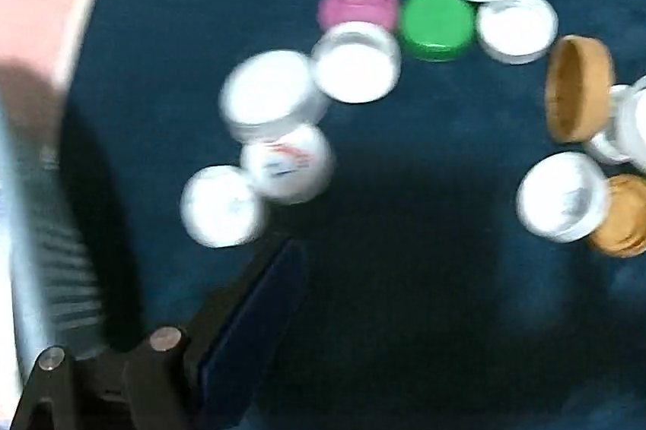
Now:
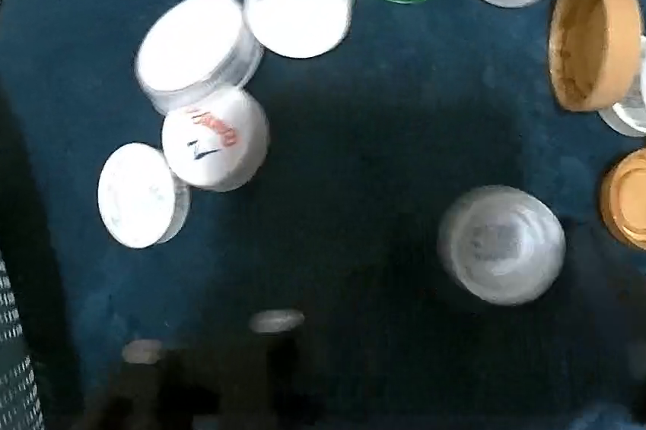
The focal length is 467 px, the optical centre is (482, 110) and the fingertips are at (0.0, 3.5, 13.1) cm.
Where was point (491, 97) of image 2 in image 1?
[501, 134]
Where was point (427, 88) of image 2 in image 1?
[453, 127]
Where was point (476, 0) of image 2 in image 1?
[490, 59]
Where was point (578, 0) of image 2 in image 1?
[569, 57]
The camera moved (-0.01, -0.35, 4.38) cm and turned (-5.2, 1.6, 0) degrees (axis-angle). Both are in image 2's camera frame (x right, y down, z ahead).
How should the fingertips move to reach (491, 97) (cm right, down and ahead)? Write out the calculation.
In image 1: (501, 134)
Lens distortion: small
Corrected for the turn = (501, 134) rotated by (5.2, -1.6, 0) degrees = (488, 92)
Parallax in y = 92 − 97 = -5 px, too small to triangulate
Depth by eye ≈ 14.3 cm
Right of the camera = (x − centre x) × depth / focal length = (491 − 482) × 14.3 / 467 = 0.3 cm
Down from the camera = (y − centre y) × depth / focal length = (97 − 110) × 14.3 / 467 = -0.4 cm
Offset = (right, down, depth) − fingertips = (0.3, -0.4, 14.3) − (0.0, 3.5, 13.1) = (0.3, -3.9, 1.2) cm
Is that point where the fingertips would close? no
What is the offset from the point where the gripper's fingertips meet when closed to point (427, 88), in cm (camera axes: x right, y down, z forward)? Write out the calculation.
In image 1: (453, 127)
Lens distortion: small
Corrected for the turn = (453, 127) rotated by (5.2, -1.6, 0) degrees = (440, 85)
Parallax in x = 440 − 427 = 13 px
Pixels from centre = 440 − 482 = -42 px
Depth = (focal length × move right − pixels from centre × move ahead) / parallax = (467 × (-0.01) − (-42) × 4.38) / 13 = (-4.67 − (-183.96)) / 13 = 179.29 / 13 = 13.8 cm
Right of the camera = (x − centre x) × depth / focal length = (427 − 482) × 13.8 / 467 = -1.6 cm
Down from the camera = (y − centre y) × depth / focal length = (88 − 110) × 13.8 / 467 = -0.7 cm
Offset = (right, down, depth) − fingertips = (-1.6, -0.7, 13.8) − (0.0, 3.5, 13.1) = (-1.6, -4.2, 0.7) cm
Is that point where the fingertips would close? no
